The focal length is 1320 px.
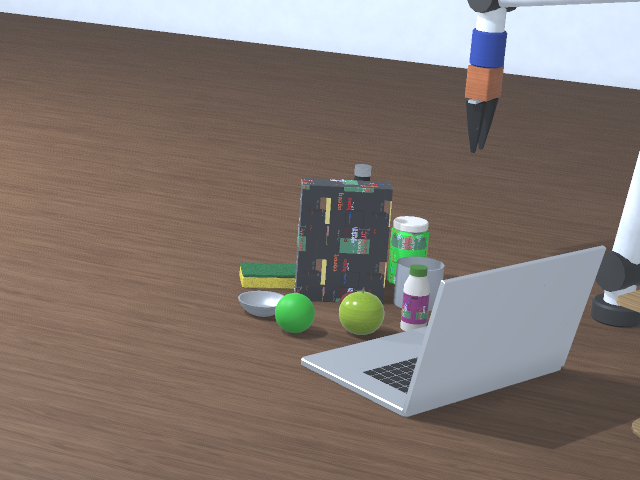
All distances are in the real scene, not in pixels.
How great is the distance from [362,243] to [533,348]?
42.9cm

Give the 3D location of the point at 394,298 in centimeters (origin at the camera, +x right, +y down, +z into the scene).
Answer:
(13.4, 10.5, 237.8)

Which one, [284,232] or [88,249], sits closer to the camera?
[88,249]

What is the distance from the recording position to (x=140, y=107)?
397.4 cm

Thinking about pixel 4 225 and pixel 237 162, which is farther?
pixel 237 162

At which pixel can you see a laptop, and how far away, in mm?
(473, 336), 1904 mm

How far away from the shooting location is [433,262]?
7.866ft

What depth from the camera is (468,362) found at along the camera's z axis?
75.99 inches

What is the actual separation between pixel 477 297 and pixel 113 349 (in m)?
0.59

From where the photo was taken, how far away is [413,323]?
2235mm

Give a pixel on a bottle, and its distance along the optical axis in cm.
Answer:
[415,299], 222.3 cm

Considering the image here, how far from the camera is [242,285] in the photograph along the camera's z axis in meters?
2.41

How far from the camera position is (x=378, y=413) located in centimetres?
190.4

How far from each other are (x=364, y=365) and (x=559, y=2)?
78.6 cm

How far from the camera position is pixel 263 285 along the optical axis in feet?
7.90

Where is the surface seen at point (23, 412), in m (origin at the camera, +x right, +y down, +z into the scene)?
(-0.411, 0.239, 1.826)

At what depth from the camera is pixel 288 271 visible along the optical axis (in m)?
2.43

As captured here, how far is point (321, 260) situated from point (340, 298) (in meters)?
0.08

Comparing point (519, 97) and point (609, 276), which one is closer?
point (609, 276)
